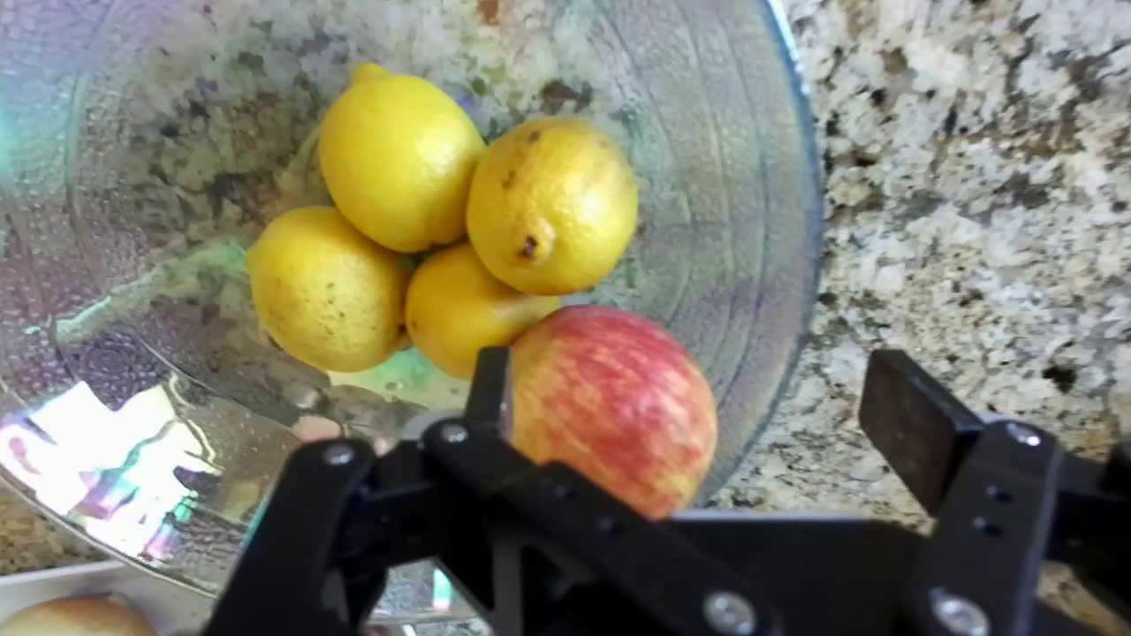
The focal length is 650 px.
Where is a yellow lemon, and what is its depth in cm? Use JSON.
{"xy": [551, 201], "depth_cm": 19.6}
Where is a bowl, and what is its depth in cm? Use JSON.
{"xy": [166, 95], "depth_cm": 26.4}
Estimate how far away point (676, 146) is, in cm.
23.2
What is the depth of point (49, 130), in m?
0.271
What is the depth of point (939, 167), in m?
0.273
